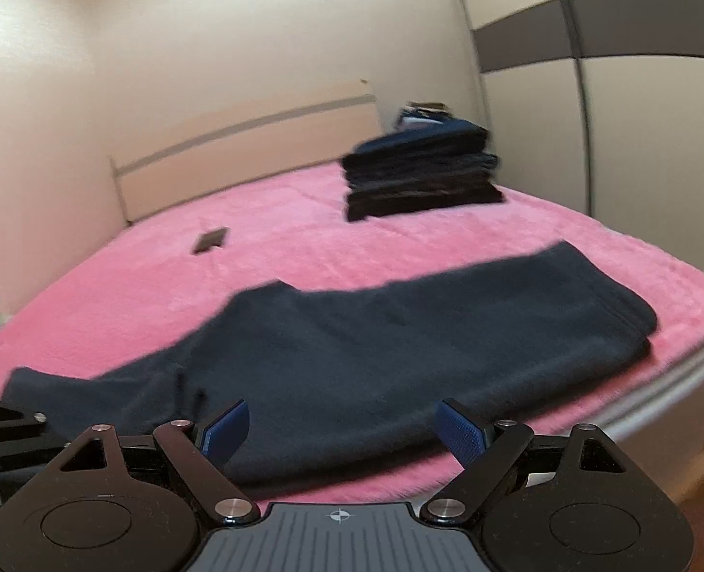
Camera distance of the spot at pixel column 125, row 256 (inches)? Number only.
36.0
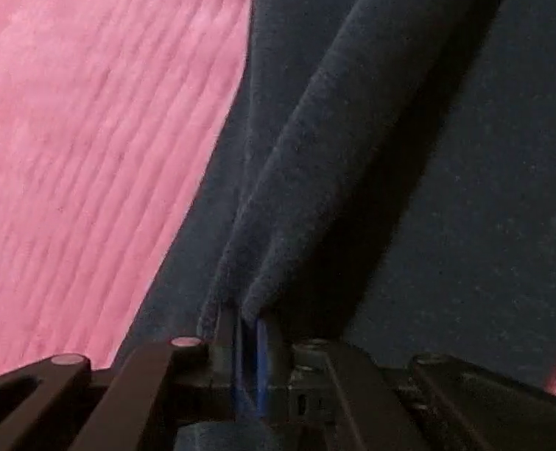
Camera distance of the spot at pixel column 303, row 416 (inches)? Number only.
4.1
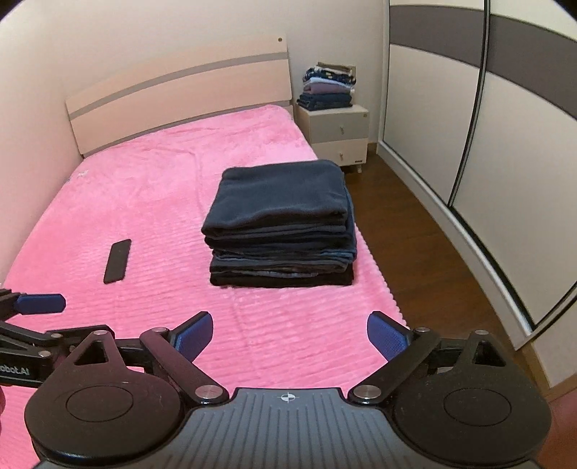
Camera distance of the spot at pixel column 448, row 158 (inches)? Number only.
49.5
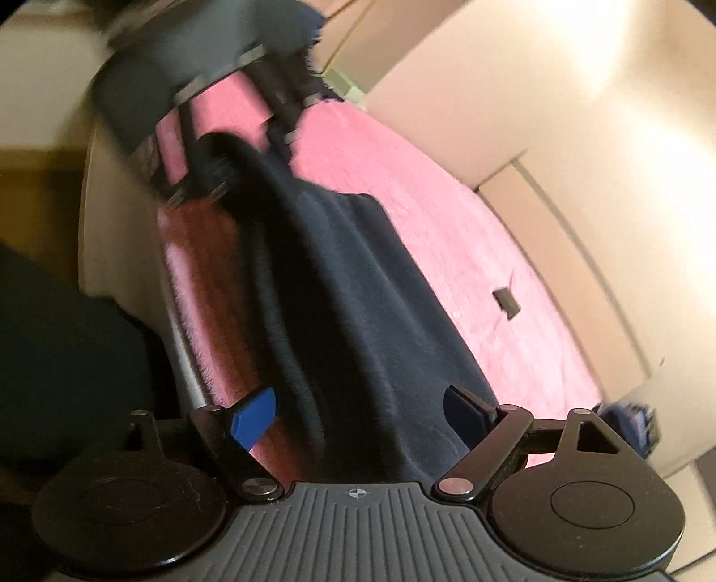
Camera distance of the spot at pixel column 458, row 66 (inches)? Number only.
37.2
